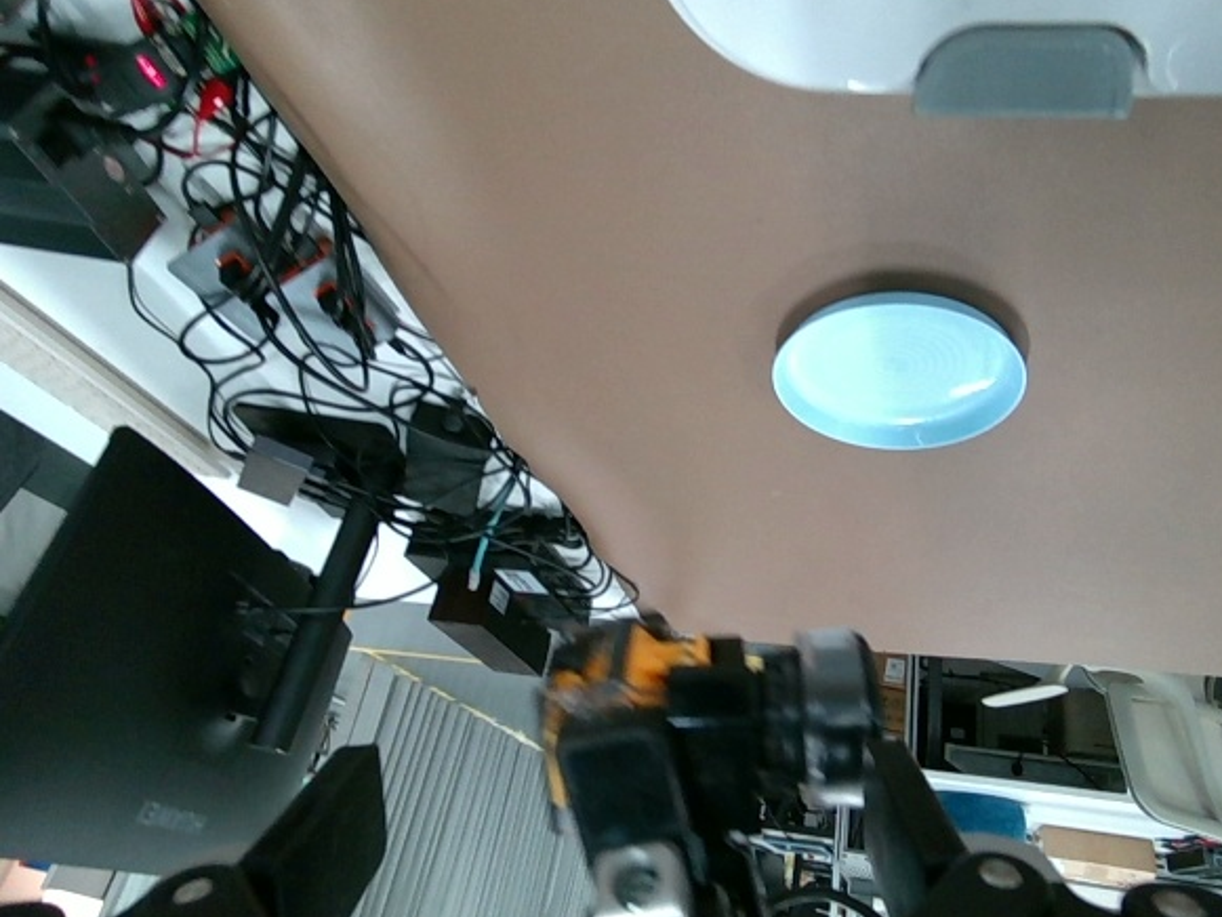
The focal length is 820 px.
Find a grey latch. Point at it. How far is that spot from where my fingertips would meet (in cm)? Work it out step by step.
Where the fingertips would meet: pixel (624, 755), depth ~ 16.4 cm
Grey latch: pixel (1027, 68), depth ~ 24.2 cm
Forward = object depth - fingertip depth = 24.2 - 16.4 = 7.8 cm
Right of the fingertips ~ 11.6 cm
Down from the fingertips ~ -17.7 cm
Total distance = sqrt(forward**2 + right**2 + down**2) = sqrt(7.8**2 + 11.6**2 + (-17.7)**2) = 22.6 cm
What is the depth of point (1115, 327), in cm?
54.8
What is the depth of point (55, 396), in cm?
86.6
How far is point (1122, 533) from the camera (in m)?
0.78
